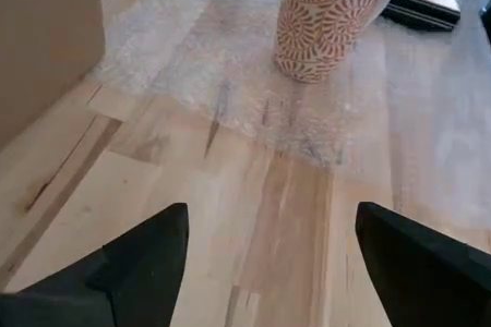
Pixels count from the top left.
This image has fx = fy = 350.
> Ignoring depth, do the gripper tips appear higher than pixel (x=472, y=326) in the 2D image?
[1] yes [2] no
1
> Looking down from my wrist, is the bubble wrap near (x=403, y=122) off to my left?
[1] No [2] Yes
1
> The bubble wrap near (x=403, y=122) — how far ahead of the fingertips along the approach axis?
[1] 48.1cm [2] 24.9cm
2
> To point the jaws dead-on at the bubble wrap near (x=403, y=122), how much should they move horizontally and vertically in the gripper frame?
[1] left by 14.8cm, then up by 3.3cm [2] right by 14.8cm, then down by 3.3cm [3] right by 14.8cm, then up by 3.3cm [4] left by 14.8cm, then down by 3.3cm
2
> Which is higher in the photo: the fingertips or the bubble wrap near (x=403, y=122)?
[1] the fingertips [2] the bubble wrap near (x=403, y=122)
2
